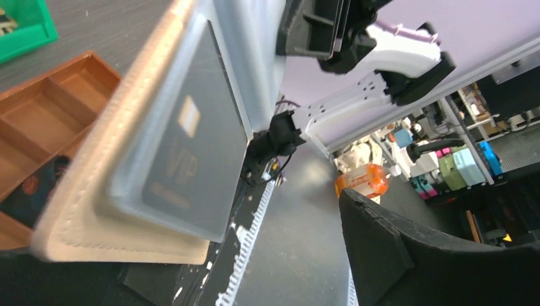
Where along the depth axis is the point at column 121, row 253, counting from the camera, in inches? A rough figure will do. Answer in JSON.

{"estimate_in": 3}

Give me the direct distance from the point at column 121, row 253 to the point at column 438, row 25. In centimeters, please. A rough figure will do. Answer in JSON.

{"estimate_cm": 84}

